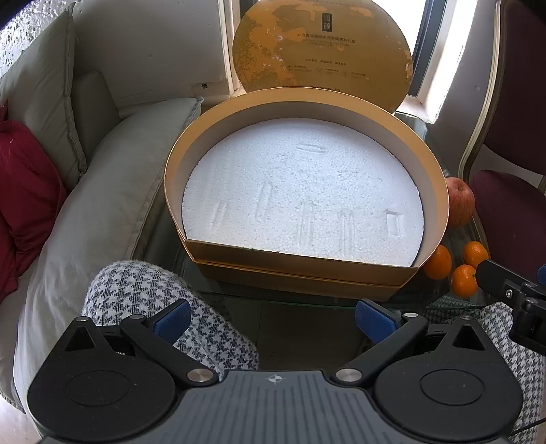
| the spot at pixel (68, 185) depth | 419 millimeters. |
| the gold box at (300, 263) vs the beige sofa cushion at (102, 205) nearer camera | The gold box. |
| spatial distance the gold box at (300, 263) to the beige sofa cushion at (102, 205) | 325 millimeters. |
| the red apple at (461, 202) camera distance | 296 millimeters. |
